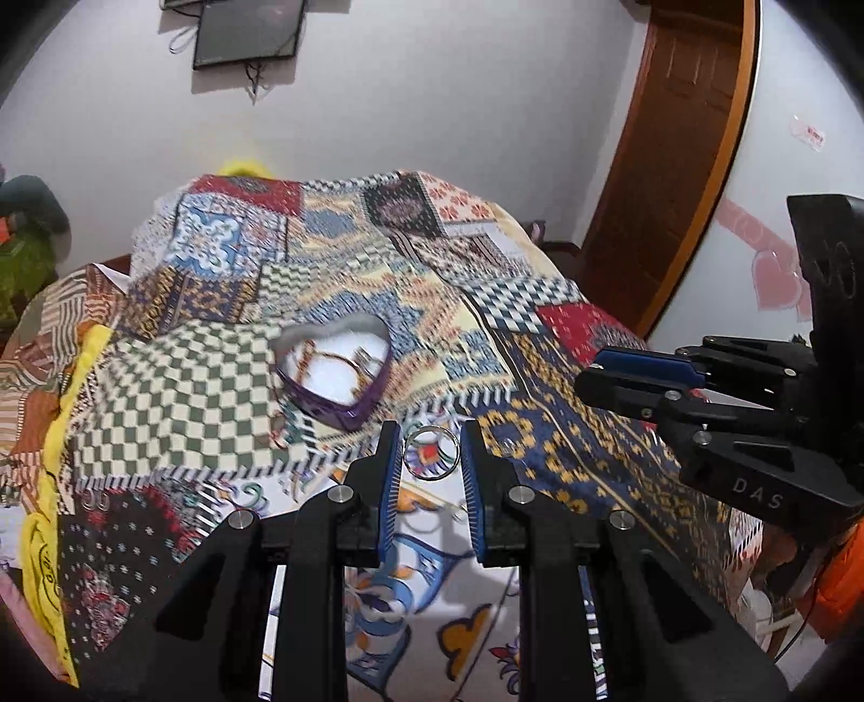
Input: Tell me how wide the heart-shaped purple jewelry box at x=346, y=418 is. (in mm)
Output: It measures about 86mm.
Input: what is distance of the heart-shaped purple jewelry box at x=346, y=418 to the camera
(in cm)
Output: 23.2cm, roughly.
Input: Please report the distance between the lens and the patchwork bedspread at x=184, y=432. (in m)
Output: Maybe 0.201m.
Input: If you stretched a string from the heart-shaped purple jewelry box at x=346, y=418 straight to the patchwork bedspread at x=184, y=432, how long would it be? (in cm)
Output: Roughly 13.7cm.
